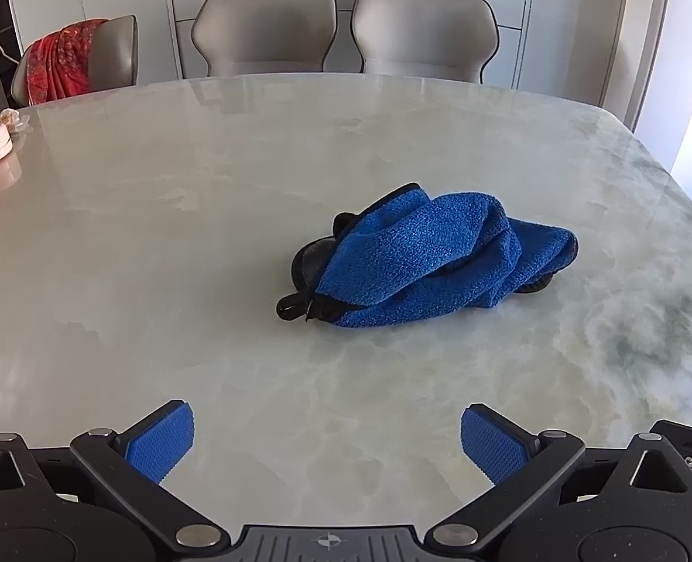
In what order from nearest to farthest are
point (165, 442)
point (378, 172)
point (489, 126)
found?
point (165, 442)
point (378, 172)
point (489, 126)

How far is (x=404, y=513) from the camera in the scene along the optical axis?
23.2cm

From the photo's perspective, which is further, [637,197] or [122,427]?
[637,197]

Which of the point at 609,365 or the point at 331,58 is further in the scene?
the point at 331,58

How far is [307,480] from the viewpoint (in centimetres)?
24.7

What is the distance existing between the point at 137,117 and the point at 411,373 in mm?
634

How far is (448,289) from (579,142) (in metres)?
0.469

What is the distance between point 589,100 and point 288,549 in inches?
70.53

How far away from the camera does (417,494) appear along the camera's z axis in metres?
0.241

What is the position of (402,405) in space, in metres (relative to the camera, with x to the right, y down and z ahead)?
(0.038, 0.084, 0.287)

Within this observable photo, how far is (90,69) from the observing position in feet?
3.308

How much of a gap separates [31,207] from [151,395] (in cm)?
37.6

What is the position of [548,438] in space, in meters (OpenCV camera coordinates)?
(0.050, 0.038, 0.095)

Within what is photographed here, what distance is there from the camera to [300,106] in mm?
647

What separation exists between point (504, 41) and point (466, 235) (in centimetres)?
133.5

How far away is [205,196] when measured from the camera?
465mm

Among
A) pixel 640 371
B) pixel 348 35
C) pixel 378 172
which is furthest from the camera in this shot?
pixel 348 35

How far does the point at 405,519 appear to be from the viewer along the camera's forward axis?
230 millimetres

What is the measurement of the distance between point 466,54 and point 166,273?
117.4 centimetres

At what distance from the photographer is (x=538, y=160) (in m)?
0.548

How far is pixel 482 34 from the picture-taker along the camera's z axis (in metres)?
1.125

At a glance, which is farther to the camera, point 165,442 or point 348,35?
point 348,35

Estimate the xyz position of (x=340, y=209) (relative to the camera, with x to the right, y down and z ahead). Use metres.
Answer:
(-0.005, -0.073, 0.446)
